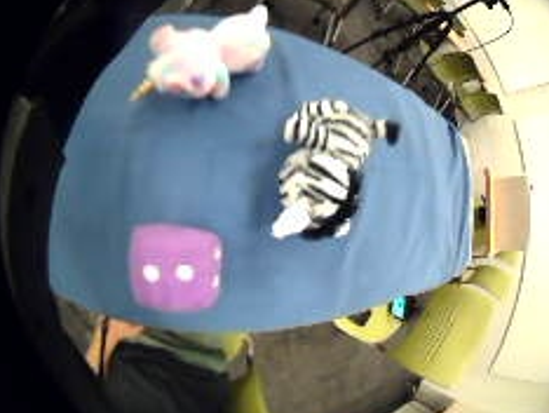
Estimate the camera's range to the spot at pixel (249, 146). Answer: The z-distance from the camera to the spot at pixel (249, 146) is 22 centimetres.
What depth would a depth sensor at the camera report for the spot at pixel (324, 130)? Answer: Relative to the camera, the spot at pixel (324, 130) sits at a depth of 17 centimetres.
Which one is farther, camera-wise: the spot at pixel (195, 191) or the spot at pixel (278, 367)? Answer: From the camera's viewpoint, the farther of the spot at pixel (195, 191) and the spot at pixel (278, 367) is the spot at pixel (278, 367).
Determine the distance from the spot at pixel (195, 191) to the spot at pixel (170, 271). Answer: The straight-line distance between the spot at pixel (195, 191) and the spot at pixel (170, 271) is 10 centimetres.
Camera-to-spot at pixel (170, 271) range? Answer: The range from the camera to the spot at pixel (170, 271) is 12 centimetres.
